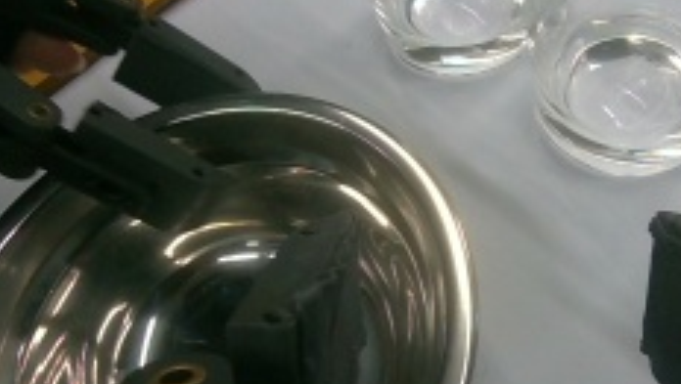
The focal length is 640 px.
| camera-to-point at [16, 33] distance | 0.199 m |
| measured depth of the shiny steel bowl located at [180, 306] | 0.205 m |
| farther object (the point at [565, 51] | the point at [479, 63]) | The point at [479, 63] |
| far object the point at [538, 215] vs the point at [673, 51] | The point at [538, 215] |
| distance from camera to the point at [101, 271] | 0.198 m |
